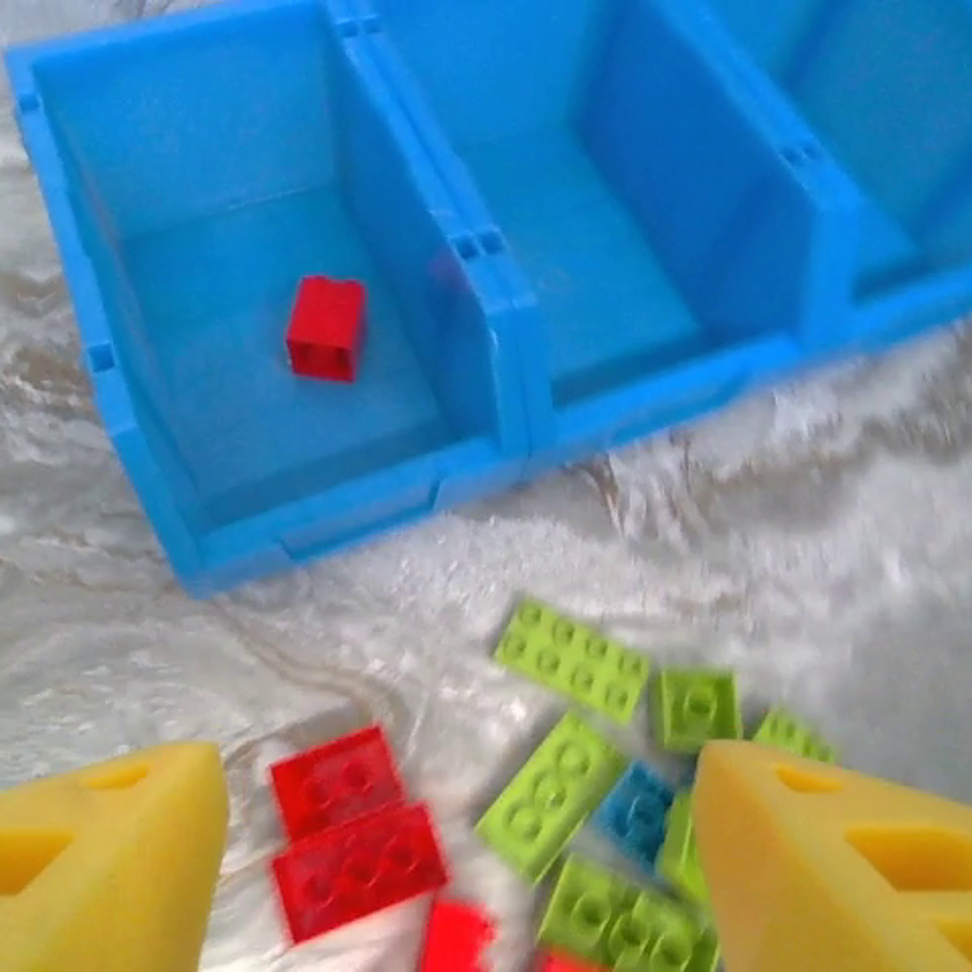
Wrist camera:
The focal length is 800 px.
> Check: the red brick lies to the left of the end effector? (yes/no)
Yes
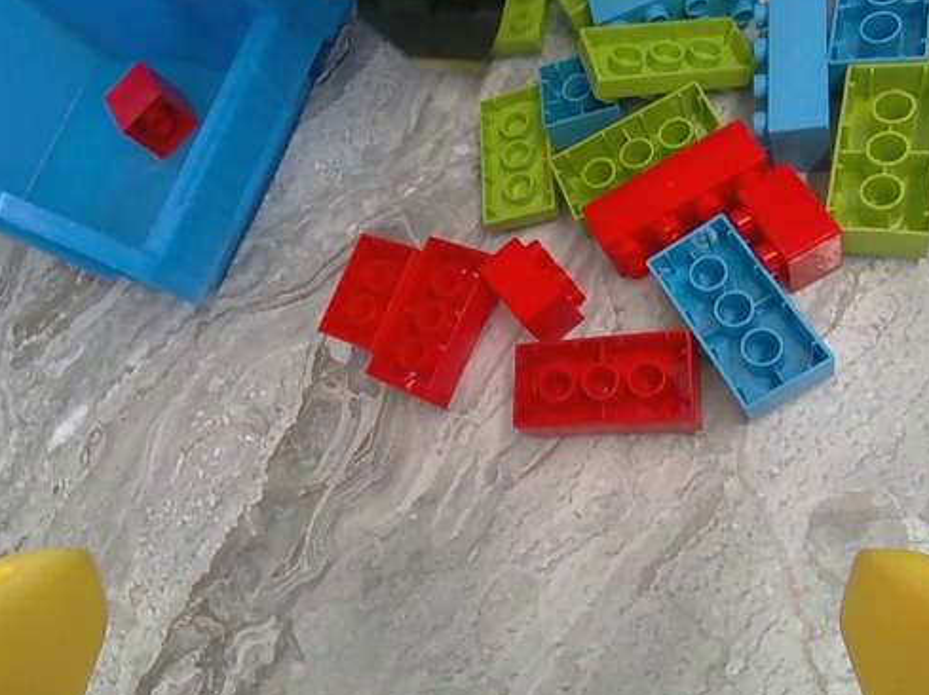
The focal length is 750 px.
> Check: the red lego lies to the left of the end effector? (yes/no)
No
